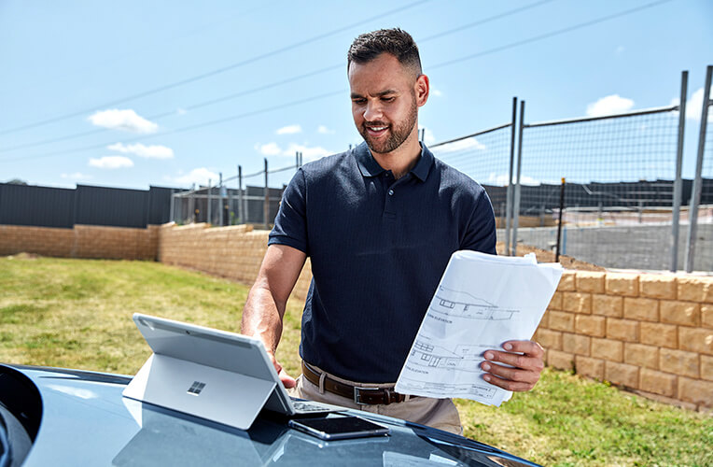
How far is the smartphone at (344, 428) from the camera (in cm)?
137.6
